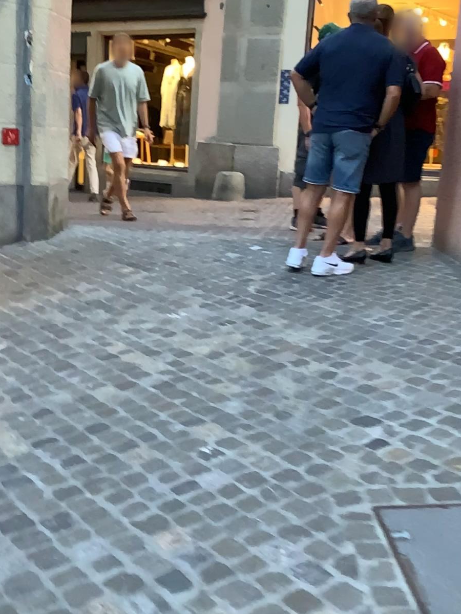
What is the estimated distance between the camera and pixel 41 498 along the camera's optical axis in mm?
2539

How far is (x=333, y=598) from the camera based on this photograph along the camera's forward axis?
2.01 meters

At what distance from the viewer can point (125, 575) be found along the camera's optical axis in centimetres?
213

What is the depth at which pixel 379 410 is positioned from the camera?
10.3ft

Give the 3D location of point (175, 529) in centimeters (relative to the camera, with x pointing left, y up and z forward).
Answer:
(16, -63, 234)

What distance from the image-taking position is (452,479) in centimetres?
259

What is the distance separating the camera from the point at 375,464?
2.71 metres

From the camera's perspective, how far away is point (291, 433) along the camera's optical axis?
2964mm

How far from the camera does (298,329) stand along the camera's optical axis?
13.6ft

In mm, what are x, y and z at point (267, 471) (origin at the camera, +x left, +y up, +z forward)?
(-120, -534, 2679)

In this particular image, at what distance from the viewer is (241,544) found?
226 cm

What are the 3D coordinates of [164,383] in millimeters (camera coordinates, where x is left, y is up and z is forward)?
(283, -326, 3498)
